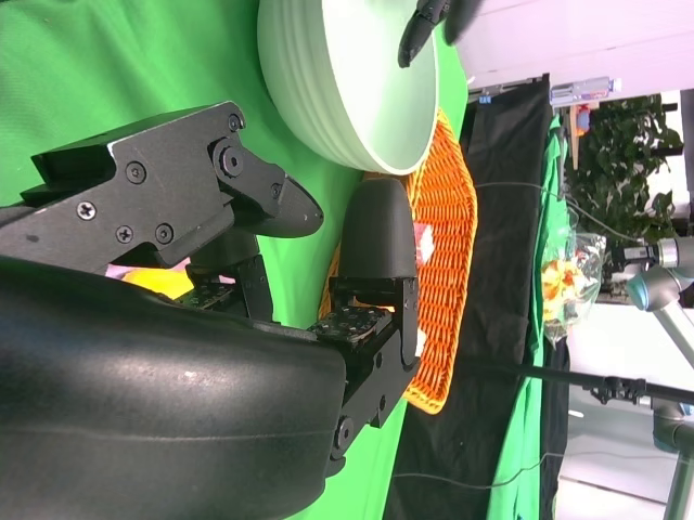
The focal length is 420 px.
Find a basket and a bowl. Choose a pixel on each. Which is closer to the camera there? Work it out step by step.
Basket: pixel (445, 250), depth ≈ 54.1 cm
Bowl: pixel (325, 88), depth ≈ 25.6 cm
Compare the depths: 25.6 < 54.1
Answer: bowl
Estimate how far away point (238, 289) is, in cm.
16.3
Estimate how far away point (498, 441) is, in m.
0.813
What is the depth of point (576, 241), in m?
1.022
